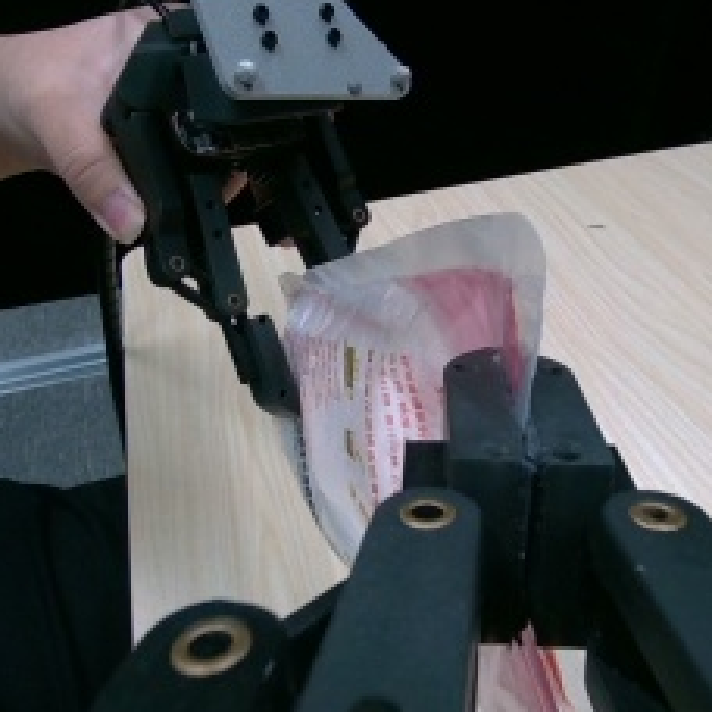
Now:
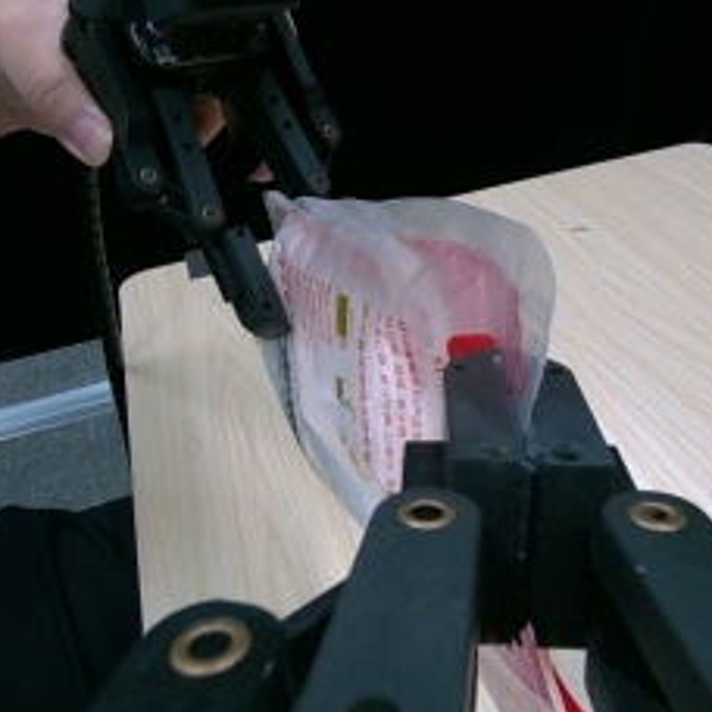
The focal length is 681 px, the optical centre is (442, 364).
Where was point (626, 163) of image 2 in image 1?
[646, 160]
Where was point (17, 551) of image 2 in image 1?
[7, 528]
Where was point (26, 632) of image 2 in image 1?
[14, 613]
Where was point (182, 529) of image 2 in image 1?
[177, 522]
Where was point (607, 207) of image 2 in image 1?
[625, 205]
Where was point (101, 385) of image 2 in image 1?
[99, 346]
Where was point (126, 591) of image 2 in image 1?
[116, 581]
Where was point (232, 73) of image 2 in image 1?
moved
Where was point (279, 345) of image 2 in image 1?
moved
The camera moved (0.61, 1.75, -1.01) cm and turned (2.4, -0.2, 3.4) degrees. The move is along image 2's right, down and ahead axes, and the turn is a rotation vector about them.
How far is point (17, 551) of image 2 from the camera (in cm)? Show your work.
In image 1: (7, 528)
Lens distortion: small
Corrected for the turn = (7, 528) rotated by (-2.4, 0.2, -3.4) degrees = (17, 584)
Shift in y = 584 - 551 = 33 px
Pixels from centre = 584 - 364 = 220 px
Depth = (focal length · move down - pixels from centre · move ahead) / shift = (681 · 1.75 - 220 · (-1.01)) / 33 = (1191.75 - (-222.2)) / 33 = 1413.95 / 33 = 42.8 cm
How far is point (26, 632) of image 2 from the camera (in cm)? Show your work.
In image 1: (14, 613)
Lens distortion: small
Corrected for the turn = (14, 613) rotated by (-2.4, 0.2, -3.4) degrees = (27, 671)
Shift in y = 671 - 632 = 39 px
Pixels from centre = 671 - 364 = 307 px
Depth = (focal length · move down - pixels from centre · move ahead) / shift = (681 · 1.75 - 307 · (-1.01)) / 39 = (1191.75 - (-310.07)) / 39 = 1501.82 / 39 = 38.5 cm
